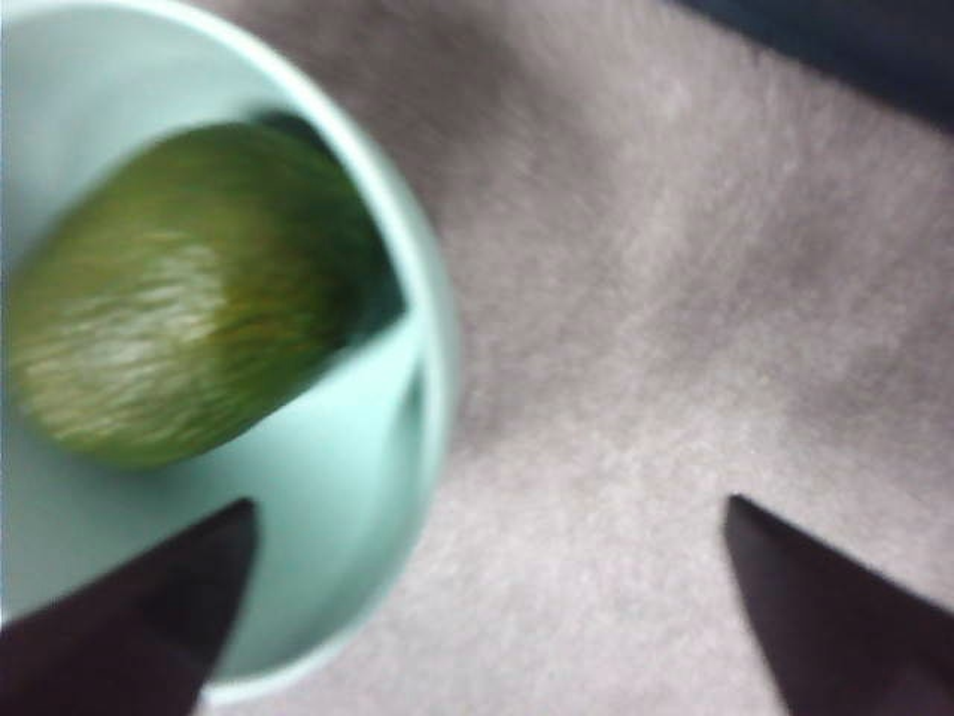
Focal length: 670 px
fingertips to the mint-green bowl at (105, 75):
4.1 inches
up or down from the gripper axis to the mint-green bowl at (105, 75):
up
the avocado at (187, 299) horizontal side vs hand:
left
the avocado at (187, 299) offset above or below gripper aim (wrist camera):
up: 1.6 inches
